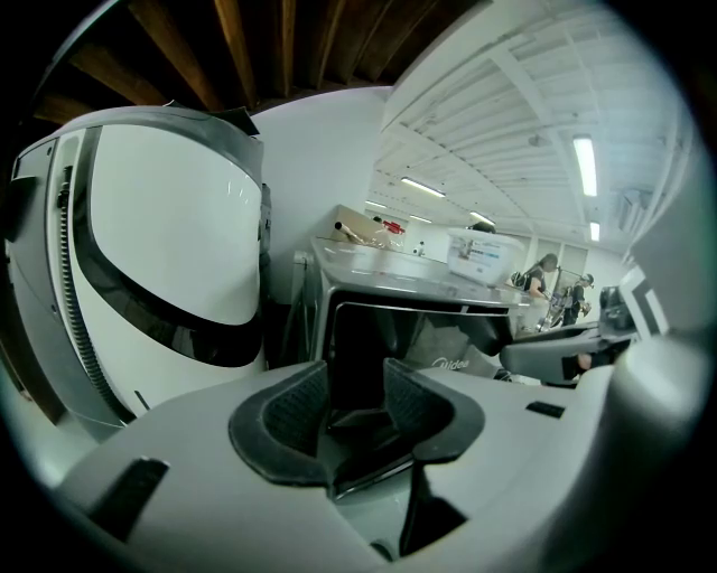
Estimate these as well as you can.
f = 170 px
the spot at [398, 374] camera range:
3.6 inches.
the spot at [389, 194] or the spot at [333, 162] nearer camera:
The spot at [333, 162].
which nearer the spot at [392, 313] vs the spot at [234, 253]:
The spot at [392, 313].
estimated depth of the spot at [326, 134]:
45.7 inches.
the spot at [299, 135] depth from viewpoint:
42.4 inches.
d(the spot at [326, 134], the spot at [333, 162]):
10.2 inches.
